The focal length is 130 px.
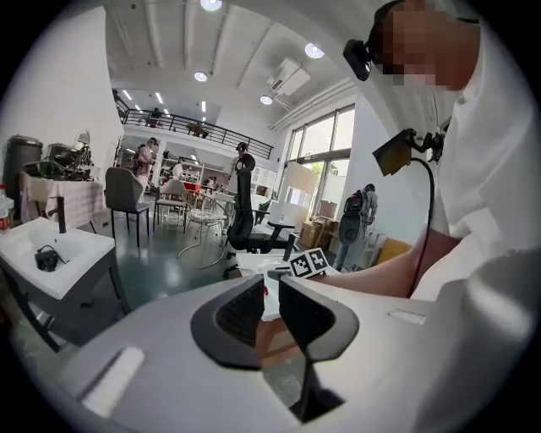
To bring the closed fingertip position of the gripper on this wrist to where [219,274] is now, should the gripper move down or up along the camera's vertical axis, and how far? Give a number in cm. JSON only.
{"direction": "down", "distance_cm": 53.6}

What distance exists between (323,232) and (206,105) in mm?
7772

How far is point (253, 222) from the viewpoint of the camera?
104.7cm

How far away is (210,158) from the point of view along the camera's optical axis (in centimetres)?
565.2

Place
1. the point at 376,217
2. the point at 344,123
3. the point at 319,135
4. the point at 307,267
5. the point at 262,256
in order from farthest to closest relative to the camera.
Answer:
the point at 319,135
the point at 344,123
the point at 376,217
the point at 262,256
the point at 307,267

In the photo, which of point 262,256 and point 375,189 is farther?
point 375,189

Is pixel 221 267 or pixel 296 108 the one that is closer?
pixel 221 267

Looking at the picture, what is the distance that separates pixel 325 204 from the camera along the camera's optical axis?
9.833 feet

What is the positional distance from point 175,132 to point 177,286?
20.382 feet

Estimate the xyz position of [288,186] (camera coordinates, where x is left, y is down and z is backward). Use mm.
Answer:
(-495, -771, -3330)

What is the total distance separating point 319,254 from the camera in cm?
33.0

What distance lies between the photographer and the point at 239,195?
3.815 feet

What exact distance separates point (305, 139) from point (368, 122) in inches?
114.84

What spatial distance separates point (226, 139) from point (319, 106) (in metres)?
4.262

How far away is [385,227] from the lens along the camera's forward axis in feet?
6.366

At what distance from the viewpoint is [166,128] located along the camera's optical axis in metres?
4.234

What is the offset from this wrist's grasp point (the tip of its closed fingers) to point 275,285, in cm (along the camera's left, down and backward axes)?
(-1.7, 24.9, -39.9)

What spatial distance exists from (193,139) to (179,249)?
536.2cm

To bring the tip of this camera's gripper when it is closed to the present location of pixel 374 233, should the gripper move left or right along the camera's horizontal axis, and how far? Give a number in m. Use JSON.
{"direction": "right", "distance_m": 1.834}

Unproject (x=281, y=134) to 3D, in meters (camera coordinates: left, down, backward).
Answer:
(-0.609, -4.158, -5.939)

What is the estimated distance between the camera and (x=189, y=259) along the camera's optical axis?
4.045 ft

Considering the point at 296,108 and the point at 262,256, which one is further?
the point at 296,108

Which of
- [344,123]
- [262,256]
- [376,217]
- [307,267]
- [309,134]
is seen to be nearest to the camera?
[307,267]

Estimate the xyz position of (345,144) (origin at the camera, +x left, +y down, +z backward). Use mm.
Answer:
(-2259, -2142, -3224)

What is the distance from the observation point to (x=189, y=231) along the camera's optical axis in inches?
76.46

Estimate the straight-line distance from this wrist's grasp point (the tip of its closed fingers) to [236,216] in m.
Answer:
1.089

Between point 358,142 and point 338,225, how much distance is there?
2.166 m
